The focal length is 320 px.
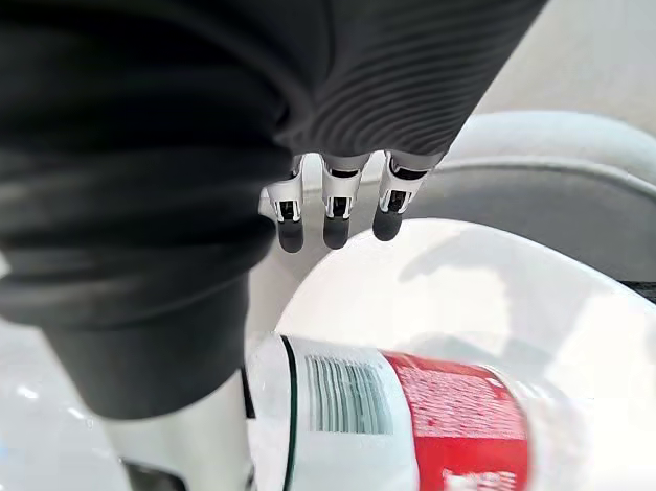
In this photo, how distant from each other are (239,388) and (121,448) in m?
0.03

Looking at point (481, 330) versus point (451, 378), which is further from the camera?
point (481, 330)

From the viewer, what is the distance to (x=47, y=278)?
1.77 inches

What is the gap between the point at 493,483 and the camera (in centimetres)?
10.8

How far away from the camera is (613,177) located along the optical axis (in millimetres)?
230

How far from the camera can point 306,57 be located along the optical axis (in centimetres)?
5.0

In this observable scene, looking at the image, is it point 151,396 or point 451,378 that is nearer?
point 151,396

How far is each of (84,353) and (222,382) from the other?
2.6 centimetres

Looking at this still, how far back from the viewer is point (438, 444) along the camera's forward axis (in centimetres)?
10.0

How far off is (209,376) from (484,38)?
0.262ft

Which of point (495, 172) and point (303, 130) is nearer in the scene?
point (303, 130)

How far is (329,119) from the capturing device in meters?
0.07

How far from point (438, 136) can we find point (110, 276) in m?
0.08

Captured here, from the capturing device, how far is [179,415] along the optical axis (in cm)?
6.0

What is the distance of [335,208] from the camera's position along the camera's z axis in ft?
0.51

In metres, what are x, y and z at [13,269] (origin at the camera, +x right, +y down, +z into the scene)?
(-0.046, 0.003, 0.045)

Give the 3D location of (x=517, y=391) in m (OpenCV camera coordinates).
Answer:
(0.084, 0.065, 0.141)

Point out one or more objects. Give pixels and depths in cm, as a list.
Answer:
- bottle (411,420): 9.9 cm
